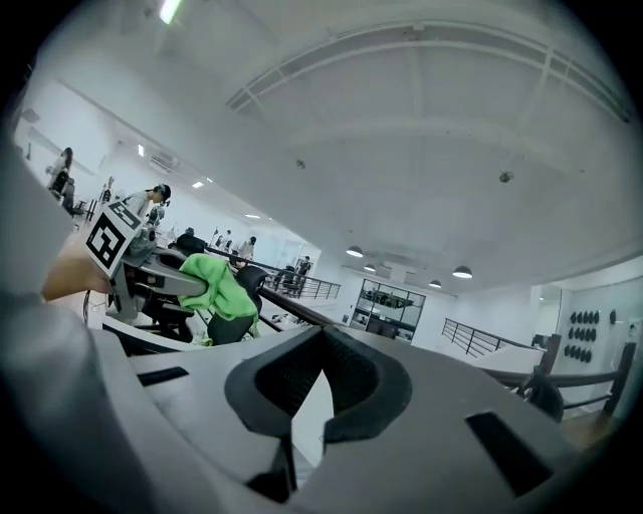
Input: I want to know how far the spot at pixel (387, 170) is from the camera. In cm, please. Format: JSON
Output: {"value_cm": 255}
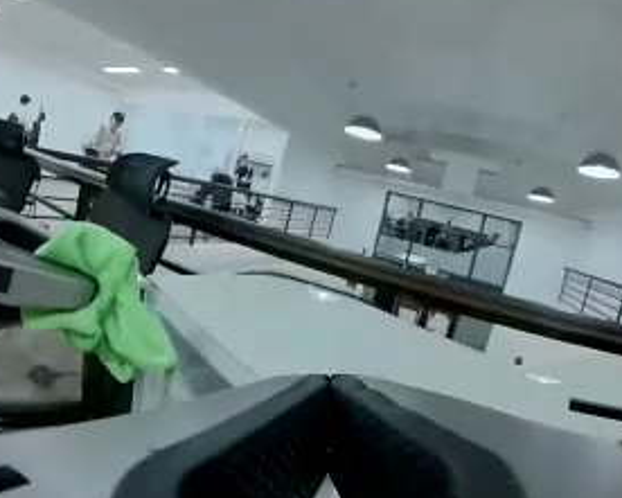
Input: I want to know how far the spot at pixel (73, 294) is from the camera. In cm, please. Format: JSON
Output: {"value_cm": 22}
